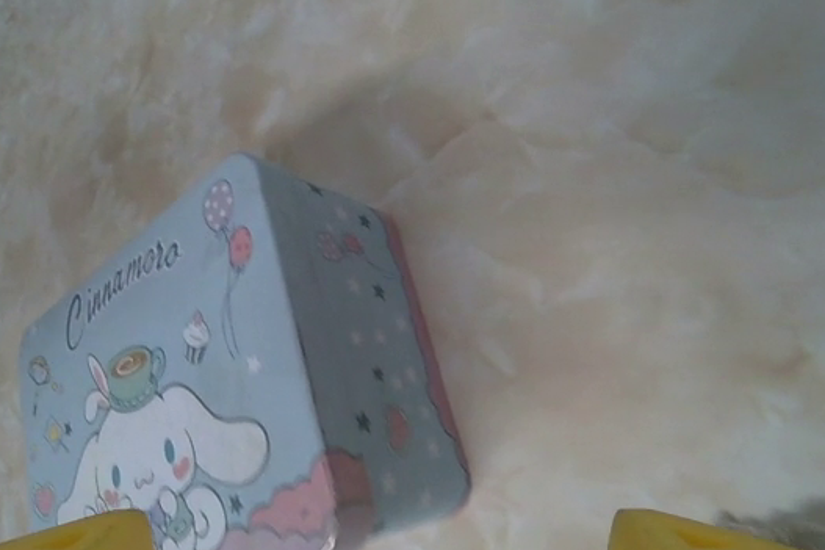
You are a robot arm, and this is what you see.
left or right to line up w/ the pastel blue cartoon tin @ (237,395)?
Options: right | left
left
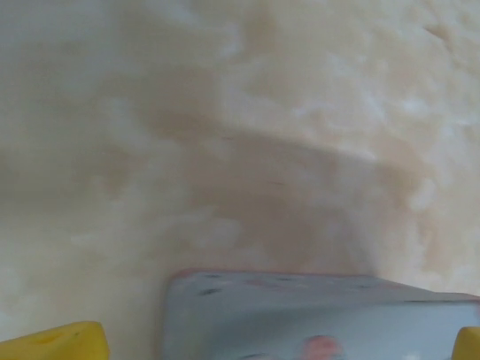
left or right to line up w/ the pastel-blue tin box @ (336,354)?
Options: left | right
right
